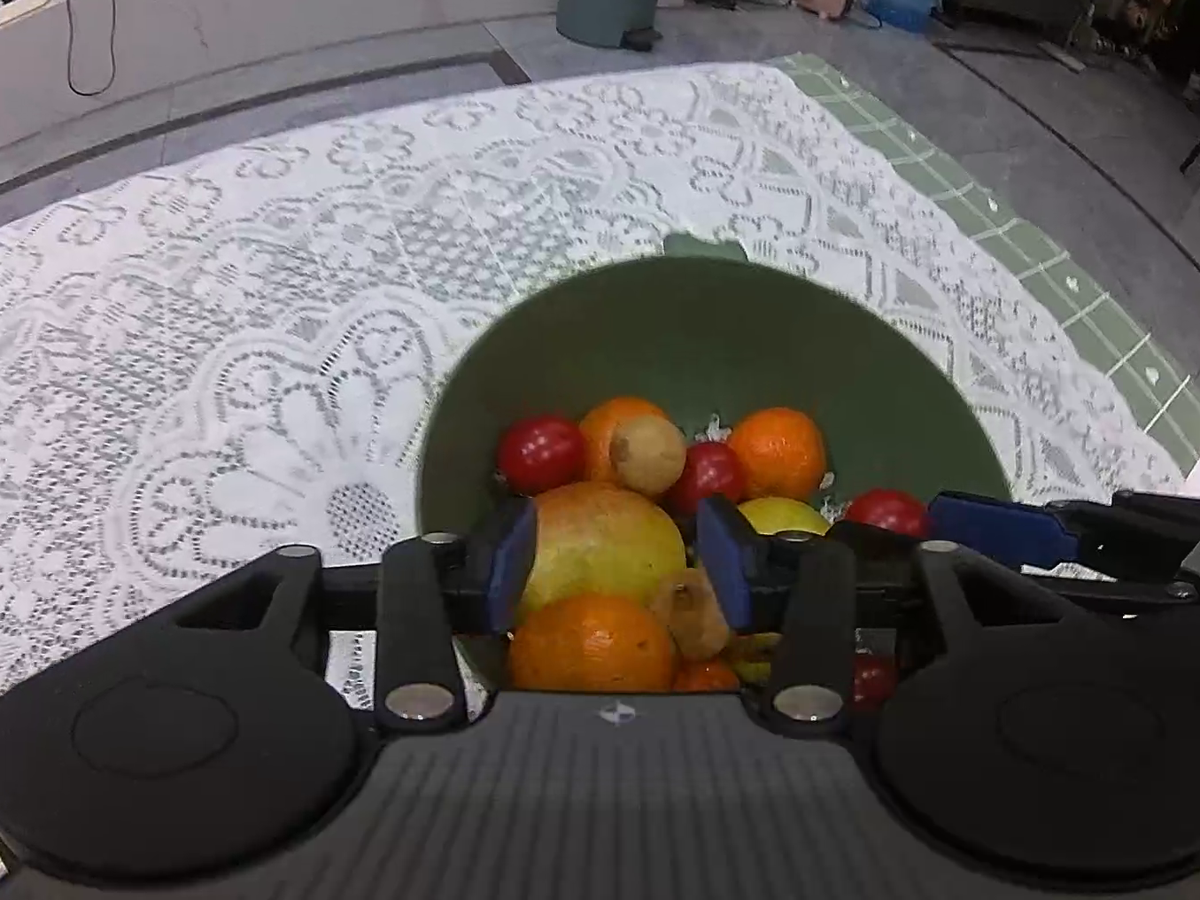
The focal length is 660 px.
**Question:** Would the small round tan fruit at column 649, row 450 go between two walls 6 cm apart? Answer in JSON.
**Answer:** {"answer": true}

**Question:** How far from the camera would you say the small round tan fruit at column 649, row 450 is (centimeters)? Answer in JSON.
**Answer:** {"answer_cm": 22.3}

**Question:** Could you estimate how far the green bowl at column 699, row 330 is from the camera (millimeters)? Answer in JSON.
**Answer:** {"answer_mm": 271}

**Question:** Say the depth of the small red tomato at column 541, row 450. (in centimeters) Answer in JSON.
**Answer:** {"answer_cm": 23.0}

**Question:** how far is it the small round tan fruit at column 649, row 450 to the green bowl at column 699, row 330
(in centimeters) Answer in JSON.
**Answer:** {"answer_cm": 6.8}

